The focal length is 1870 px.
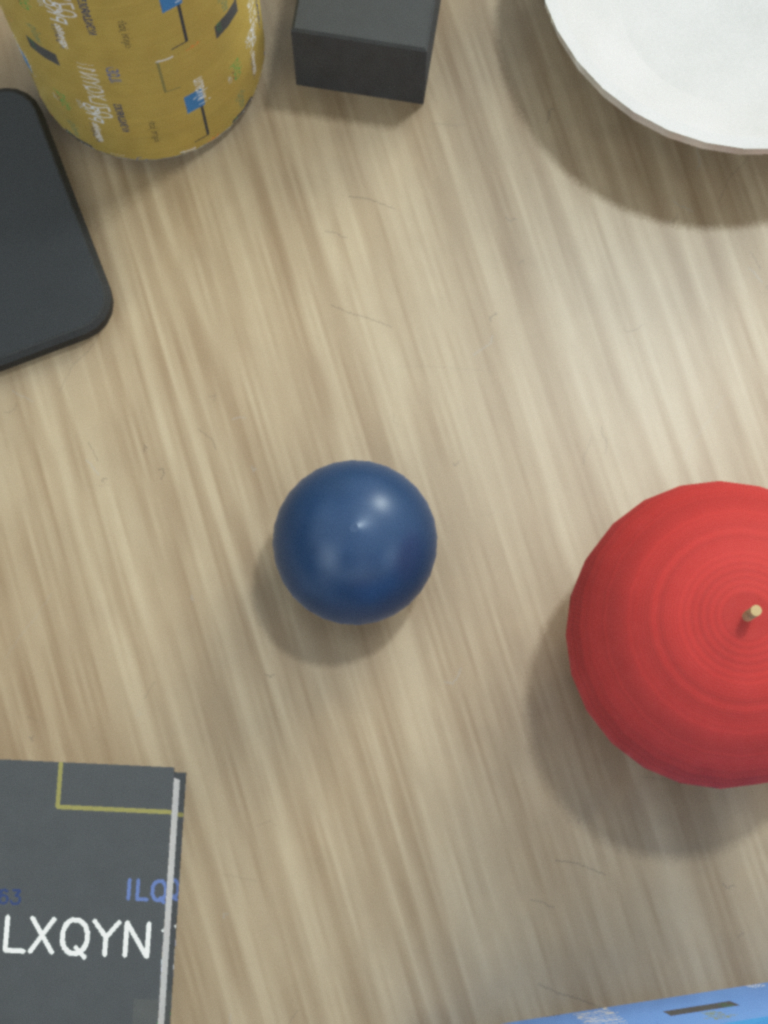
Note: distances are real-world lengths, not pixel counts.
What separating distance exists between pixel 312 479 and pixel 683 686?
4.28 inches

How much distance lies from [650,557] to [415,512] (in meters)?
0.064

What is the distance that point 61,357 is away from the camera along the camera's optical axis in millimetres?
518

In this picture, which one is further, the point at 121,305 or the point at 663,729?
the point at 121,305

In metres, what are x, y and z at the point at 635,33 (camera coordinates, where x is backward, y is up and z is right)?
(-0.531, 0.136, 0.071)

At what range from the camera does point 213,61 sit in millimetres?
480

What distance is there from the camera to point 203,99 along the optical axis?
1.627ft

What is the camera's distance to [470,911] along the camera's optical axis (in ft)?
1.611

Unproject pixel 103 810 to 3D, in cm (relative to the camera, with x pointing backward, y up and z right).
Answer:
(-46.5, -7.4, -7.0)

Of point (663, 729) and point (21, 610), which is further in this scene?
point (21, 610)

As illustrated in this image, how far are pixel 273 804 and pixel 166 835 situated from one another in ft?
0.132

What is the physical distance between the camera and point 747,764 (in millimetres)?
445

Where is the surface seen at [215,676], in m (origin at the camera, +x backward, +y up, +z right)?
(-0.502, -0.044, -0.045)

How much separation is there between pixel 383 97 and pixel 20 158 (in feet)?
0.338

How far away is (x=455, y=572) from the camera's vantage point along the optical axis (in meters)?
0.507

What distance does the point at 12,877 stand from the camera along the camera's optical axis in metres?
0.462

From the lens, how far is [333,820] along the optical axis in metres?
0.495

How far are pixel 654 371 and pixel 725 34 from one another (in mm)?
100

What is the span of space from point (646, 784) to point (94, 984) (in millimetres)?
152

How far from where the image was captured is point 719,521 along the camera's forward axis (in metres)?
0.445
